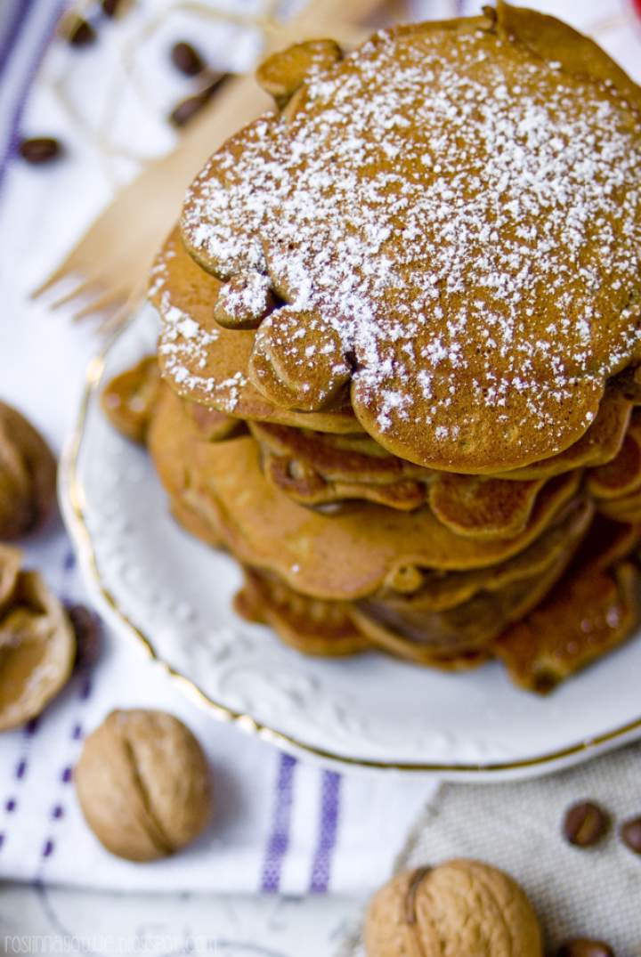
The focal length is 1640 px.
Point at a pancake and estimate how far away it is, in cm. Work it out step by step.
Location: (314, 534)
Endpoints: (161, 476), (516, 553)
Apparent size = sqrt((516 - 161)^2 + (553 - 476)^2) = 363 px
Real size: about 8.9 cm
Depth = focal length * real size / apparent size = 1640 * 8.9 / 363 = 40.2 cm
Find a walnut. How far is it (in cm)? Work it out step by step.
Location: (143, 785)
Endpoints: (130, 712), (155, 859)
Apparent size = sqrt((155 - 130)^2 + (859 - 712)^2) = 149 px
Real size: about 3.8 cm
Depth = focal length * real size / apparent size = 1640 * 3.8 / 149 = 41.8 cm
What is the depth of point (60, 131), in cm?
53.9
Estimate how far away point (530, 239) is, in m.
0.347
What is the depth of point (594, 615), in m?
0.420
